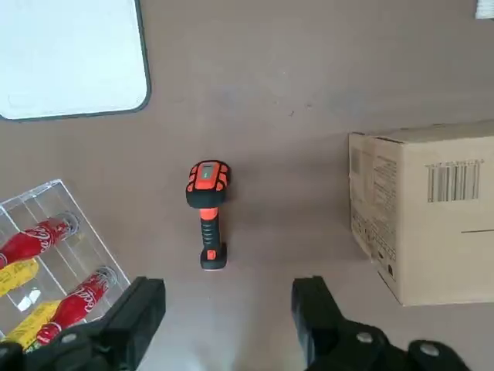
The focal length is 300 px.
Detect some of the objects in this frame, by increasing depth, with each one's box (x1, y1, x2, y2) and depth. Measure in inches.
brown cardboard box: [350, 121, 494, 305], 13.1 in
red soda bottle: [0, 212, 79, 269], 19.5 in
orange black power drill: [186, 160, 231, 271], 20.1 in
red soda bottle: [36, 266, 117, 345], 20.4 in
clear plastic bin: [0, 179, 130, 339], 25.1 in

